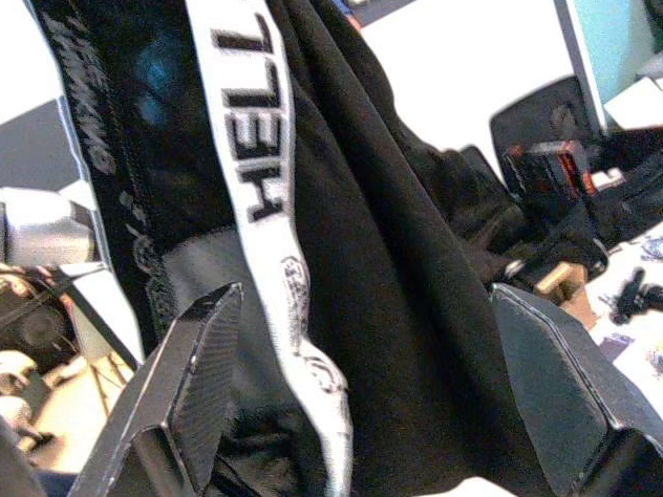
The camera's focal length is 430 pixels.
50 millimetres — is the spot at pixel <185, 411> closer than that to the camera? No.
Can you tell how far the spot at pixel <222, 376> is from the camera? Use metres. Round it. 0.09
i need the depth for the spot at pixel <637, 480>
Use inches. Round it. 3
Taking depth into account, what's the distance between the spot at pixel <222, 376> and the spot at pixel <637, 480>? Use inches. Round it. 3
